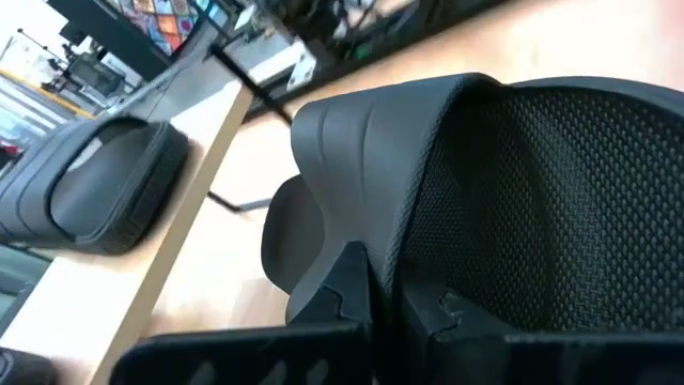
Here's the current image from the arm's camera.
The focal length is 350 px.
Q1. What depth would a depth sensor at the camera report for the spot at pixel column 662, row 326? Tell me briefly.
A1. Roughly 3.6 inches from the viewpoint.

Q2. I'd like the distance from the camera to the spot at pixel column 534, row 20. Tell me briefly.
A2. It's about 12.7 inches away.

Q3. Say which is nearer to the lens: the spot at pixel column 98, row 319 or the spot at pixel column 668, row 54. Tell me briefly.
A3. I'd say the spot at pixel column 98, row 319.

